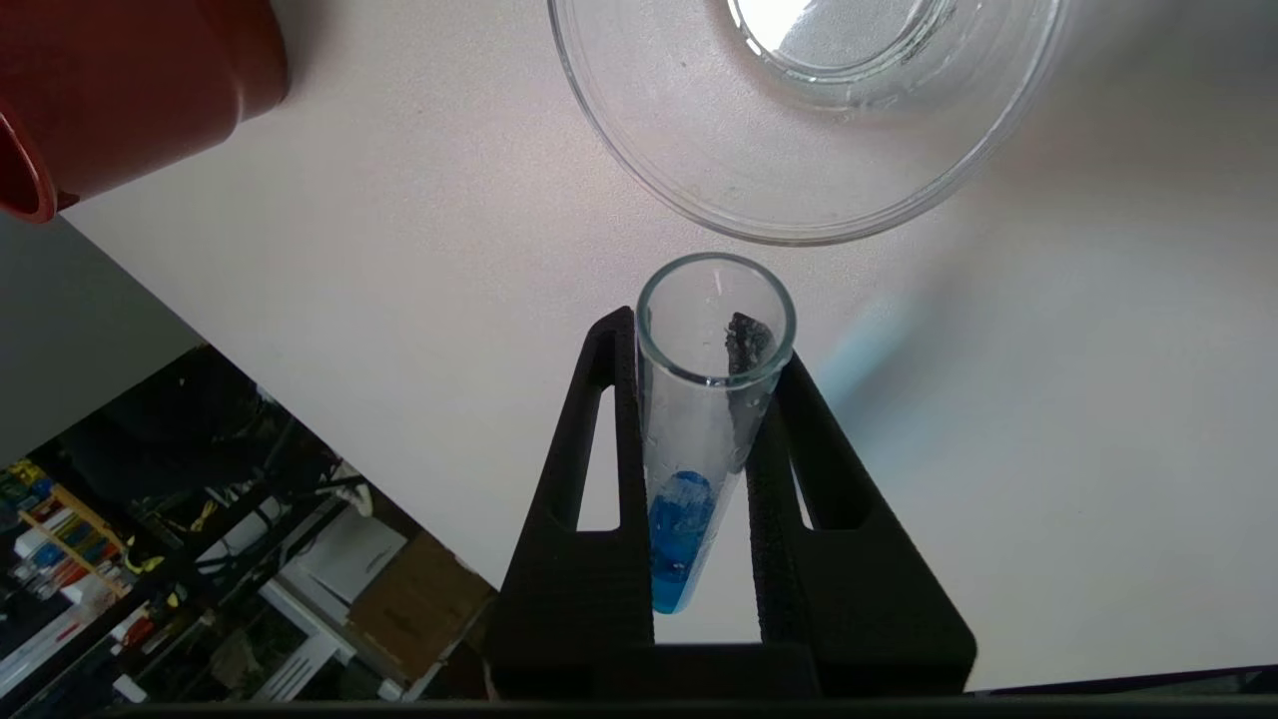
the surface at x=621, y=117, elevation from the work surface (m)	0.038
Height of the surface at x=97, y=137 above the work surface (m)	0.074
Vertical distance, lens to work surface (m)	0.157
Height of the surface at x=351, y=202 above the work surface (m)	0.000
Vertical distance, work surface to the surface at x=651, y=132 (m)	0.033
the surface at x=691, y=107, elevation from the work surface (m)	0.018
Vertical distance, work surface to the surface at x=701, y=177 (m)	0.032
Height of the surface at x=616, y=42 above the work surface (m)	0.032
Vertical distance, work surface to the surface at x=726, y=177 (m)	0.028
